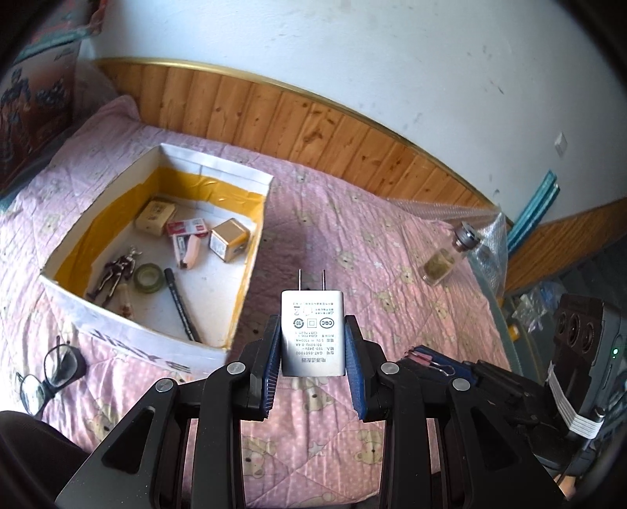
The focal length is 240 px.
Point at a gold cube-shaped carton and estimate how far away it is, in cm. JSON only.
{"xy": [229, 243], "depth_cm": 35.4}
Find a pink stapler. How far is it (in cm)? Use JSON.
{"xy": [187, 251], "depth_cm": 33.8}
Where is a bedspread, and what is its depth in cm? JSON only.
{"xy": [392, 282], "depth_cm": 52.9}
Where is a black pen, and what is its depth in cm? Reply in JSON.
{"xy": [181, 305], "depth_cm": 29.1}
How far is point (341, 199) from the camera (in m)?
0.687
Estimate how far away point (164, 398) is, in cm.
5.9
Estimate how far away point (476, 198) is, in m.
0.783
